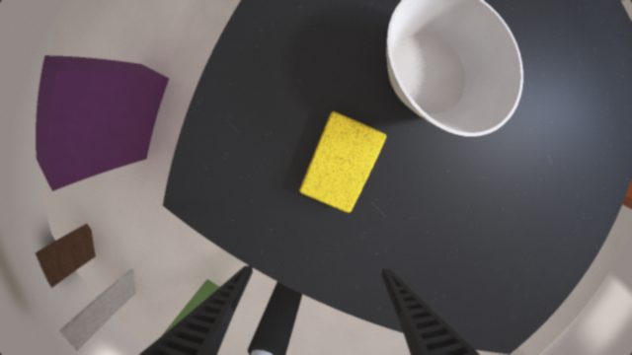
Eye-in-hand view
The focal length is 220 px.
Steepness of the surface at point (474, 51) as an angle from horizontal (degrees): 78 degrees
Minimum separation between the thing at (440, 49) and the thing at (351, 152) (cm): 4 cm
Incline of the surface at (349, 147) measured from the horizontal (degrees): 0 degrees
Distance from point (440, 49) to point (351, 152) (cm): 18 cm
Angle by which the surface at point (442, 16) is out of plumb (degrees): 11 degrees
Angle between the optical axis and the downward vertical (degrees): 17 degrees
